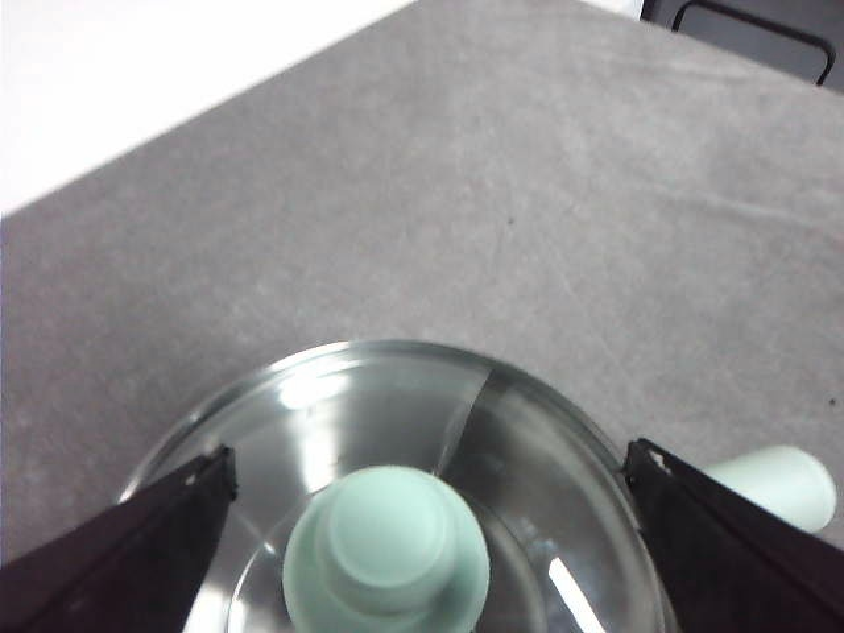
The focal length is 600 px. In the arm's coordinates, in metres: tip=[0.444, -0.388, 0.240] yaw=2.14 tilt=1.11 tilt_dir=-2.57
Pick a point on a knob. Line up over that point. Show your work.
Knob: pixel (385, 555)
Going straight down, the gripper lands at: (437, 505)
Error right in the picture ≈ -0.012 m
Error up in the picture ≈ -0.011 m
Picture right, in the arm's axes = (cos(yaw), sin(yaw)) = (cos(2.14), sin(2.14)) = (-0.539, 0.842)
Picture up, in the arm's axes = (-sin(yaw), cos(yaw)) = (-0.842, -0.539)
Move = error right · picture right + error up · picture up = -0.012 · (-0.539, 0.842) + (-0.011) · (-0.842, -0.539) = (0.016, -0.004) m
New position = tip + move = (0.444, -0.388) + (0.016, -0.004) = (0.460, -0.392) m
Length of the move = √(0.016² + (-0.004)²) = 0.016 m
Lined up to begin with (within 0.02 m)? 0.016 < 0.02, so yes
